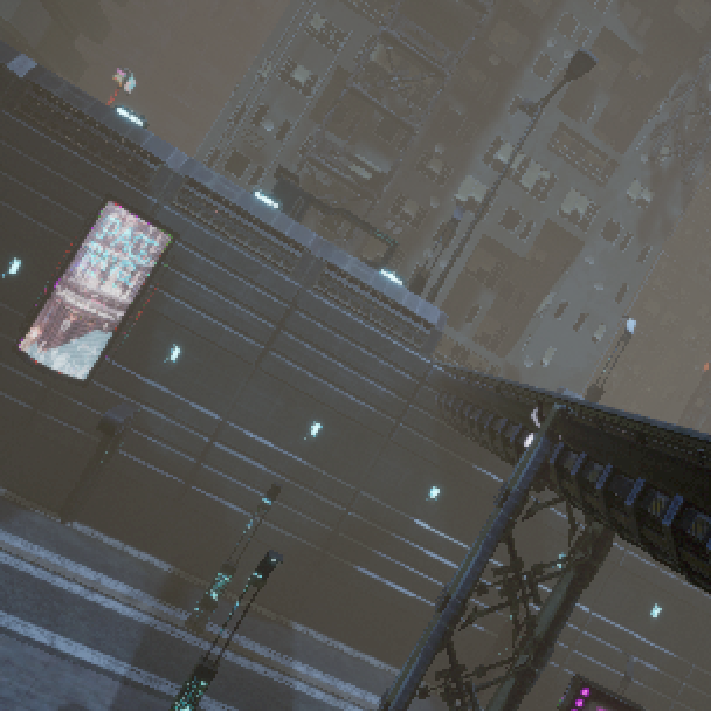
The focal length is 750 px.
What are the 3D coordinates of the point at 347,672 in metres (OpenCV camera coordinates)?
(-0.16, 12.12, 28.56)

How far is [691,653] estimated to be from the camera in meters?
32.7

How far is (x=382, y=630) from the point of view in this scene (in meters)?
31.4

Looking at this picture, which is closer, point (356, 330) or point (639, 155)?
point (356, 330)

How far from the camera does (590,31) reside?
45.3 metres

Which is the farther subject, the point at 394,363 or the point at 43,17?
the point at 43,17

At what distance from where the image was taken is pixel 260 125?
43935mm

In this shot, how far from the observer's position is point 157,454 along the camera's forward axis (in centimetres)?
3016

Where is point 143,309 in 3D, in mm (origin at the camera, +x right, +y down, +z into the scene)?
(-7672, -1657, 30097)

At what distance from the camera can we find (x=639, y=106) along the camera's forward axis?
1979 inches

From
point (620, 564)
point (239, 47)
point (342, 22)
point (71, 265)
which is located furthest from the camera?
point (239, 47)

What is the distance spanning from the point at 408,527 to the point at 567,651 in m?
9.45

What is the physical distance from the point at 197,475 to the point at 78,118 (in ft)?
45.7

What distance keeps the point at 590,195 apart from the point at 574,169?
190 centimetres

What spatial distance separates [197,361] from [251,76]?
23.4 m

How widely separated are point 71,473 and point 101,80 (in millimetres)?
54215

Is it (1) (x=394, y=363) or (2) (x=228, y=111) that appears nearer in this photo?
(1) (x=394, y=363)

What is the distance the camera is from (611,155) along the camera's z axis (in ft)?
150

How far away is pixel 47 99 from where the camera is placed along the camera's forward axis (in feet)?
97.8

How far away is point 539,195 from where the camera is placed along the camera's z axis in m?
45.5

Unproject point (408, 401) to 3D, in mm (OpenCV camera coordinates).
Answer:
(2351, 1923, 31073)

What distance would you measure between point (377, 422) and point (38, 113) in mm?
16754

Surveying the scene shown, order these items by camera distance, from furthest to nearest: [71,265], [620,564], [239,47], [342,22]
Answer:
1. [239,47]
2. [342,22]
3. [620,564]
4. [71,265]
